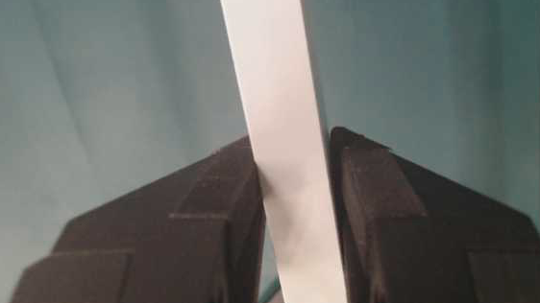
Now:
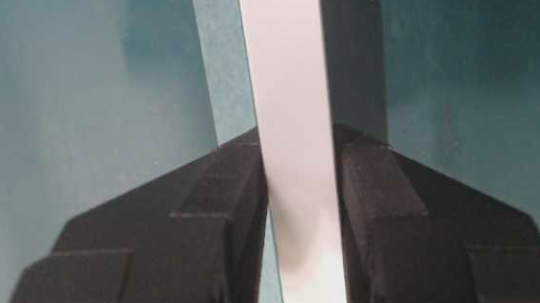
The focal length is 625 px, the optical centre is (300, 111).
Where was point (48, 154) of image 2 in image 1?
out of view
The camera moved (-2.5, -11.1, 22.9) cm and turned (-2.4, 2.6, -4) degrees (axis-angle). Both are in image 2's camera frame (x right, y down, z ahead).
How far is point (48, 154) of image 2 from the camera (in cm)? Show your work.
In image 1: out of view, so can't triangulate
Estimated depth ≈ 17.6 cm
